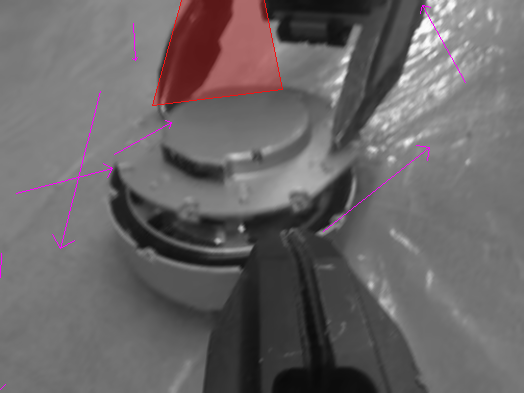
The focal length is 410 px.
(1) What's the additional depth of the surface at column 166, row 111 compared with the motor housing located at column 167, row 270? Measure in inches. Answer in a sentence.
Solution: Measured from the camera, the surface at column 166, row 111 sits behind the motor housing located at column 167, row 270 by 1.6 inches.
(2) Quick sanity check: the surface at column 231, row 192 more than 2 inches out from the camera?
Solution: Yes
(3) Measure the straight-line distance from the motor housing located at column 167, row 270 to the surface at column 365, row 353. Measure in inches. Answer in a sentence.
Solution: The Euclidean distance from the motor housing located at column 167, row 270 to the surface at column 365, row 353 measures 3.3 inches.
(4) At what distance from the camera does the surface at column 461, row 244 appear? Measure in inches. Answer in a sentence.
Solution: The depth at the surface at column 461, row 244 is 6.9 inches.
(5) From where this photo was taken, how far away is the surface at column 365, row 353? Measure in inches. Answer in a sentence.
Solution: The distance between the lens and the surface at column 365, row 353 is 2.4 inches.
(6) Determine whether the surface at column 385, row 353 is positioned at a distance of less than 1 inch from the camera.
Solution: No
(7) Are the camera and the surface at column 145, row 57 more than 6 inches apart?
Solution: Yes
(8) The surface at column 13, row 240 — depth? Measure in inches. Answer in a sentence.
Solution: The z-distance from the camera to the surface at column 13, row 240 is 7.1 inches.
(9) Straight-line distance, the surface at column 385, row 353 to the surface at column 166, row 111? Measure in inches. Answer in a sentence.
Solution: The surface at column 166, row 111 lies at a distance from the surface at column 385, row 353 of about 5.4 inches.
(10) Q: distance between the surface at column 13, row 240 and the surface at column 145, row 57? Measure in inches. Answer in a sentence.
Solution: The segment joining the surface at column 13, row 240 and the surface at column 145, row 57 has a length of 7.0 inches.
